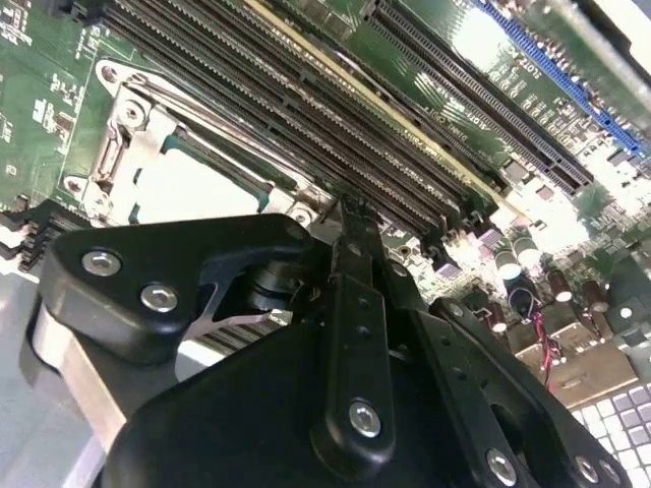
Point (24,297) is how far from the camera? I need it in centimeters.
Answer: The camera is 19.0 cm from point (24,297).
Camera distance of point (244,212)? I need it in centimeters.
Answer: Somewhere near 15.7 cm.
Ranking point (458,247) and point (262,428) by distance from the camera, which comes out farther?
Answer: It would be point (458,247).
